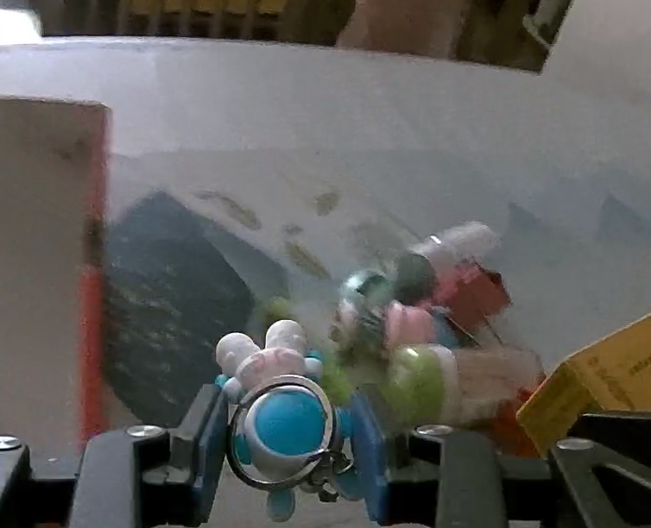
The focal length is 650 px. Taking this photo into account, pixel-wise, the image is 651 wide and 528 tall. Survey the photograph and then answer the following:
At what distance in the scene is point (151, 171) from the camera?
45.2 cm

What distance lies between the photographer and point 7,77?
49.3 centimetres

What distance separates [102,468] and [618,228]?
0.567 m

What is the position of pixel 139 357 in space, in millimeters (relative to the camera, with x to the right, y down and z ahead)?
(-101, 51, 341)

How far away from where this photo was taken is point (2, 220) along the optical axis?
34.2 cm

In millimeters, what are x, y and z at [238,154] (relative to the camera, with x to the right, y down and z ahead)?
(-66, -84, 492)

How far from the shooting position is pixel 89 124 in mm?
315

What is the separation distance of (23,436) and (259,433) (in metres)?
0.189

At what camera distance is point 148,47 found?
576mm

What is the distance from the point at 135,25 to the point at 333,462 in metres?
2.076

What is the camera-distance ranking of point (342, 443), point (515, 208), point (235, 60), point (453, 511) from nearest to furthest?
point (453, 511) → point (342, 443) → point (515, 208) → point (235, 60)

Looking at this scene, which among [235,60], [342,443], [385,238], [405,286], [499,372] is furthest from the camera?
[235,60]

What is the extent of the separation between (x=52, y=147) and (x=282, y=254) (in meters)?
0.168

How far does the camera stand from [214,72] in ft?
1.880

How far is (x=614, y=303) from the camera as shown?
483mm

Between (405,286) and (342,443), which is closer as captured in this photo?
(342,443)

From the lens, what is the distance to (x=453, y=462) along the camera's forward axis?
10.1cm

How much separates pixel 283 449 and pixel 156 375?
20.0cm

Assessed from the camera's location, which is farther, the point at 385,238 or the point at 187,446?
the point at 385,238

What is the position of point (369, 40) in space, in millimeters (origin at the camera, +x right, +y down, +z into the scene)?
(83, -410, 1146)

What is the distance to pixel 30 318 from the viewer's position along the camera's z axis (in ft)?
1.092

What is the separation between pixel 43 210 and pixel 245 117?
0.227m
